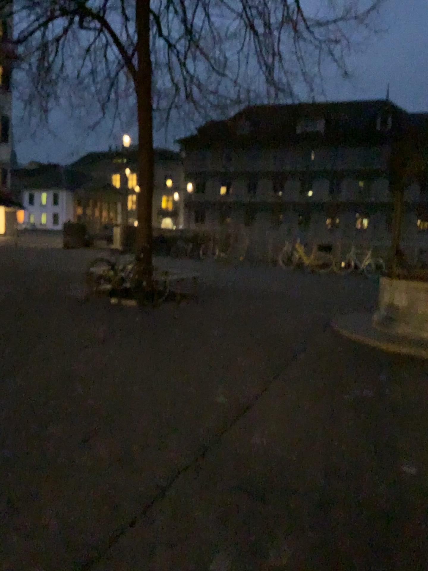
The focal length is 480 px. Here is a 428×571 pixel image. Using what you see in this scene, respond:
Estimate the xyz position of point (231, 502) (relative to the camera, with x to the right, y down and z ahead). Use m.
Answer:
(0.09, 1.08, 2.33)

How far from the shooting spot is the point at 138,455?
2725 mm

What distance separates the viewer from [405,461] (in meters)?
2.89

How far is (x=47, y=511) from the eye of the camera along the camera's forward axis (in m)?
2.16

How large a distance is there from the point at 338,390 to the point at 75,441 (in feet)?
7.60

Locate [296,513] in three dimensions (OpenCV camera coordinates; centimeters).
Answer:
(39, 110, 226)

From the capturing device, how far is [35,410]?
127 inches

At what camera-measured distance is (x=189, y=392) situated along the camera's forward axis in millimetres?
3836

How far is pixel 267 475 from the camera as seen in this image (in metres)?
2.60

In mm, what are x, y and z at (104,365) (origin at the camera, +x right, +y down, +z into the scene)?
(-972, 776, 4301)

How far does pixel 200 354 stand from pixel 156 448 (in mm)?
2135

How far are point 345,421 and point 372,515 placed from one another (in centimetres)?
116

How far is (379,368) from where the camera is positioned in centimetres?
496

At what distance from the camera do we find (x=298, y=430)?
3.23 meters

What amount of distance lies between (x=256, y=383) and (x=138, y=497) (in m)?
2.04

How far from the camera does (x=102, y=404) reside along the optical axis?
11.3 ft
